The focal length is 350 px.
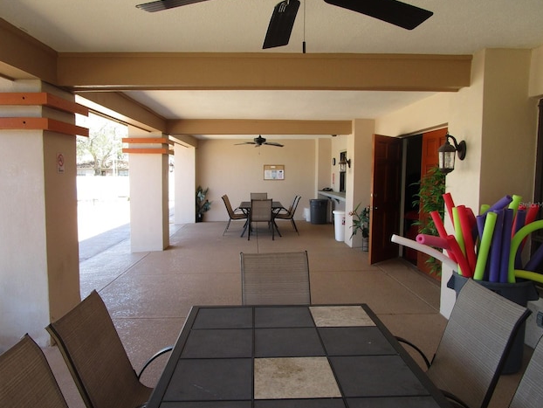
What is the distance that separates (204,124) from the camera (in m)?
6.49

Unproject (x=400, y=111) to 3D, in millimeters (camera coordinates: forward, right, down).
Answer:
(5239, 1941, -1396)

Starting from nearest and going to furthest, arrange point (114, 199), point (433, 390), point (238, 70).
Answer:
point (433, 390) < point (238, 70) < point (114, 199)

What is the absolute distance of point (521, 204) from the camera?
2833 mm

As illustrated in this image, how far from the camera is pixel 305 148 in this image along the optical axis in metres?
10.1

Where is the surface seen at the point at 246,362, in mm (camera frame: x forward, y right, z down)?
(1310, -94, 595)

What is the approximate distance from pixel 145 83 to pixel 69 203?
1255 millimetres

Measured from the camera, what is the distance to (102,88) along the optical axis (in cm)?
301

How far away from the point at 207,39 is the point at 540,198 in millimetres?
2961

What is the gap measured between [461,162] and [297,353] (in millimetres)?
2556

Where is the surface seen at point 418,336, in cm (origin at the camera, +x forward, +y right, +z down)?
(294, 124, 112)

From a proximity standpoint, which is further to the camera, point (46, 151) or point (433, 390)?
point (46, 151)

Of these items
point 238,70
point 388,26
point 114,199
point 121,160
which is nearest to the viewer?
point 388,26

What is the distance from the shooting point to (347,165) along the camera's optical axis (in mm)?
6720

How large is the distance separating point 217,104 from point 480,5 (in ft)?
11.7

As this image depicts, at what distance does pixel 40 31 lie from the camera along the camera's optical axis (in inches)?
96.5

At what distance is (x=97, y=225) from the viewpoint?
366 inches

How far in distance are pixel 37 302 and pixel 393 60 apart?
353 centimetres

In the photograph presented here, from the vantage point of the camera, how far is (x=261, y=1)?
204cm

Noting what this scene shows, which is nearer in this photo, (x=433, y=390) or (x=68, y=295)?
(x=433, y=390)

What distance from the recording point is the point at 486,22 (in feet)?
7.60

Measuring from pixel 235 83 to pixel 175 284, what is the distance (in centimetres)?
264

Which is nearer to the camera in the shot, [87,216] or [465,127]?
[465,127]
